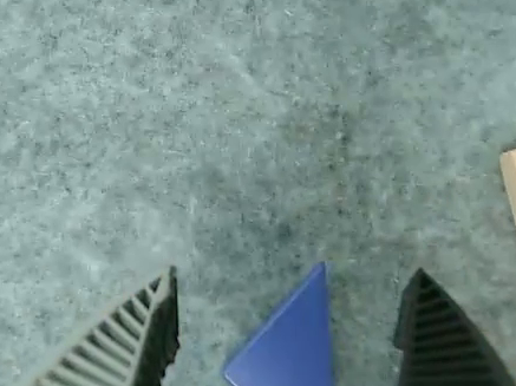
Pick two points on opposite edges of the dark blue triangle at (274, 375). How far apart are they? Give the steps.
True span ≈ 3.3 cm
Edges: (227, 379), (333, 372)
Apparent span = √((333 − 227)² + (379 − 372)²) = 106 px
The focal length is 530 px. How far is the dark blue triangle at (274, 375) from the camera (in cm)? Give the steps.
Distance from the camera = focal length × true span ÷ apparent span = 530 × 3.3 ÷ 106 = 16.5 cm
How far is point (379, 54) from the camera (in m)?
0.19
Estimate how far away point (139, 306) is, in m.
0.11
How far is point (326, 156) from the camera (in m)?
0.18
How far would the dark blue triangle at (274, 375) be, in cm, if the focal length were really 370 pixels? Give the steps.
Distance from the camera = focal length × true span ÷ apparent span = 370 × 3.3 ÷ 106 = 11.5 cm
